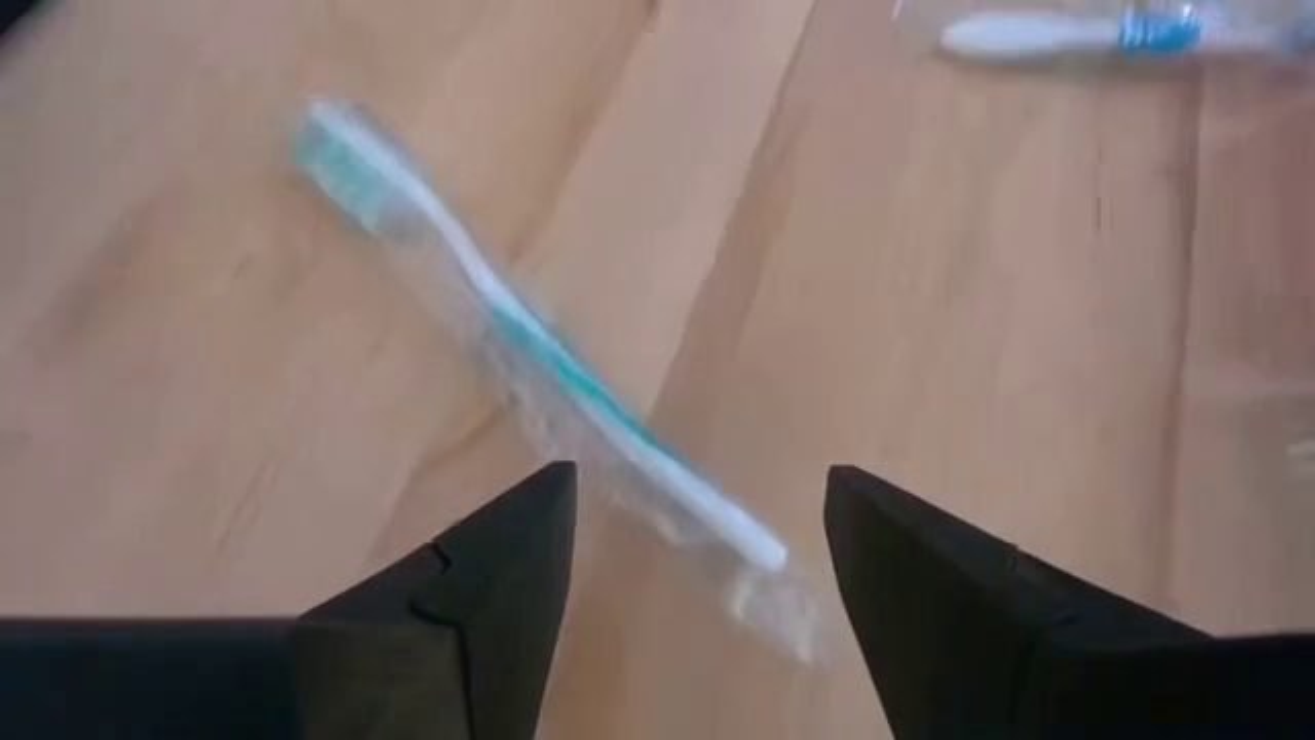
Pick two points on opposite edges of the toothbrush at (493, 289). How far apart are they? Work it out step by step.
Actual size: about 16.8 cm
Edge pixels: (306, 119), (788, 558)
Size in pixels = sqrt((788 - 306)^2 + (558 - 119)^2) = 652 px
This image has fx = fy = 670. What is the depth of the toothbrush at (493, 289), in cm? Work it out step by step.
Depth = focal length * actual size / size in pixels = 670 * 16.8 / 652 = 17.3 cm
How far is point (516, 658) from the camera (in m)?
0.075
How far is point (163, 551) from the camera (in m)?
0.138
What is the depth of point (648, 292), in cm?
17.5
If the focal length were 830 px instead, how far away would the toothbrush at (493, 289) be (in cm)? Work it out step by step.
Depth = focal length * actual size / size in pixels = 830 * 16.8 / 652 = 21.4 cm
